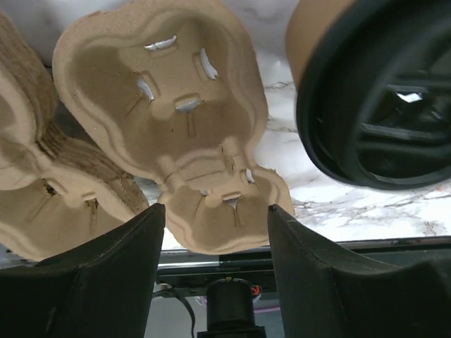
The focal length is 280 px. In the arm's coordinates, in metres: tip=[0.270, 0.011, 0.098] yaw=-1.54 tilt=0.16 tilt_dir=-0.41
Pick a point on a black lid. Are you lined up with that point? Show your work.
Black lid: pixel (373, 114)
Where the gripper would land: (213, 157)
Error right in the image ~ 0.054 m
Error up in the image ~ 0.067 m
Image right, in the arm's axes = (cos(yaw), sin(yaw)) = (cos(-1.54), sin(-1.54)) = (0.031, -1.000)
Image up, in the arm's axes = (-sin(yaw), cos(yaw)) = (1.000, 0.031)
Move = error right * image right + error up * image up = 0.054 * (0.031, -1.000) + 0.067 * (1.000, 0.031) = (0.069, -0.052) m
Goal = tip + move = (0.270, 0.011) + (0.069, -0.052) = (0.339, -0.041) m
Distance to move = sqrt(0.069**2 + (-0.052)**2) = 0.086 m
Lined up (within 0.02 m)? 0.086 >= 0.02, so no
